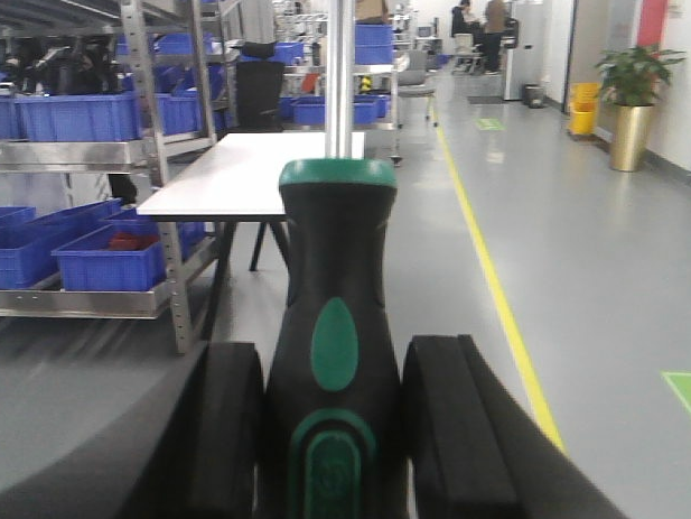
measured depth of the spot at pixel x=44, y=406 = 184.9 cm.
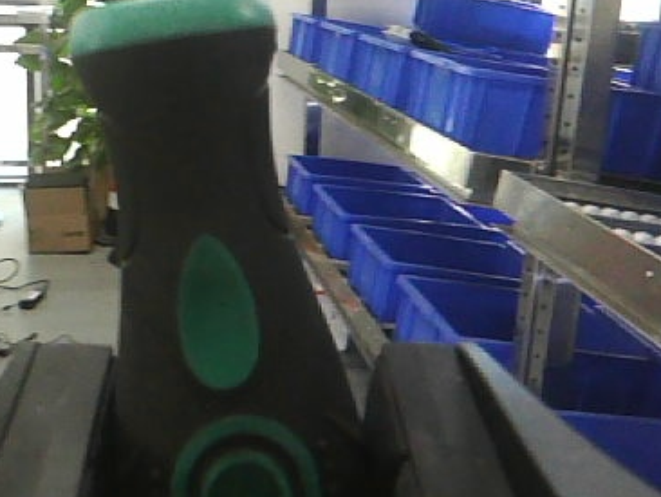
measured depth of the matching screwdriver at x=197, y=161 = 10.1 cm.
